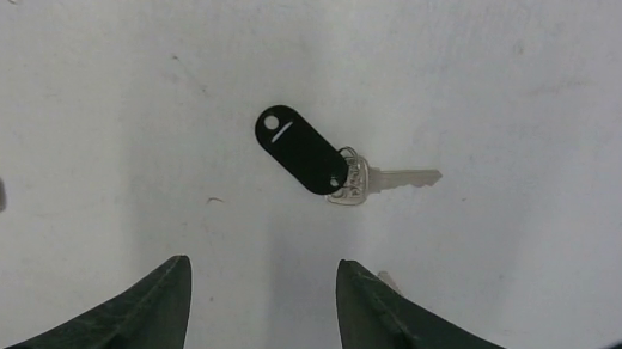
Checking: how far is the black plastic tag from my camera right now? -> 0.209 m
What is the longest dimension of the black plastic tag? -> 0.049 m
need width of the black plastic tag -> 0.021 m
